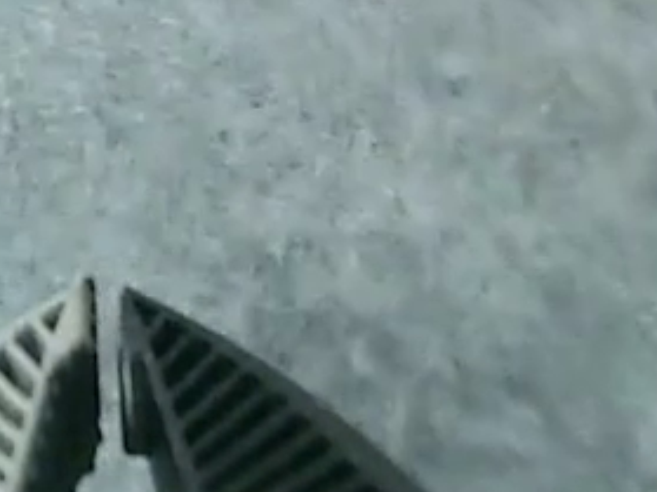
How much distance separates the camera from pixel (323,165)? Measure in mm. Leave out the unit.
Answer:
183
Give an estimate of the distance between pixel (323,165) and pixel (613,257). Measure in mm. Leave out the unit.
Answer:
50
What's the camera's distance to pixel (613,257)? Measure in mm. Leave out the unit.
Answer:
187
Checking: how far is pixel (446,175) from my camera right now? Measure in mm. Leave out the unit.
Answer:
184
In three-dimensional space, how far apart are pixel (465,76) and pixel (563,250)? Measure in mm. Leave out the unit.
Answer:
34
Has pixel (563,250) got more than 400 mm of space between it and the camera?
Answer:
no
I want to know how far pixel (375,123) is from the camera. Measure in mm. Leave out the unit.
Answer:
185
